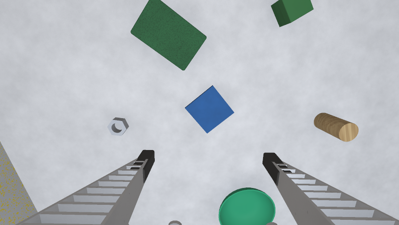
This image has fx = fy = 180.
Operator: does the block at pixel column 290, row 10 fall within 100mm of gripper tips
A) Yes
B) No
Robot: B
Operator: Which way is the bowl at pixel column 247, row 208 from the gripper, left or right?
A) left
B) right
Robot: B
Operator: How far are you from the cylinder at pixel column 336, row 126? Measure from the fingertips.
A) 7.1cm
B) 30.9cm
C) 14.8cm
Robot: B
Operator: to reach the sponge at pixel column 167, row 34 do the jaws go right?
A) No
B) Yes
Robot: A
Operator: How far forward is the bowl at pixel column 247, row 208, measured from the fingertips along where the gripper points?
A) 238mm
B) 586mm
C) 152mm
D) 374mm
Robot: A
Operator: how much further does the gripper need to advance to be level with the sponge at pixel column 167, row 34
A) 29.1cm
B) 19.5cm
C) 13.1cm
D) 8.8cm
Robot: B
